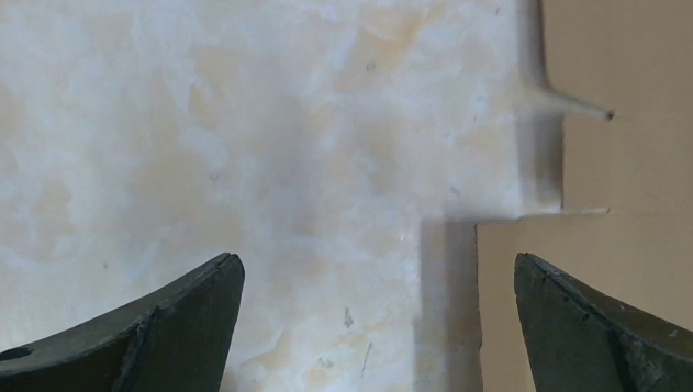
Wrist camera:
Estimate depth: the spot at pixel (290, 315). ~24.2 centimetres
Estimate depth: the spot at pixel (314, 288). ~24.5 centimetres
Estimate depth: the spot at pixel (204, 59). ~24.0 centimetres
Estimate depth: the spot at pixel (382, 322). ~25.2 centimetres
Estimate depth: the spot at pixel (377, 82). ~25.7 centimetres
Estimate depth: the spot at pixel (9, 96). ~22.2 centimetres
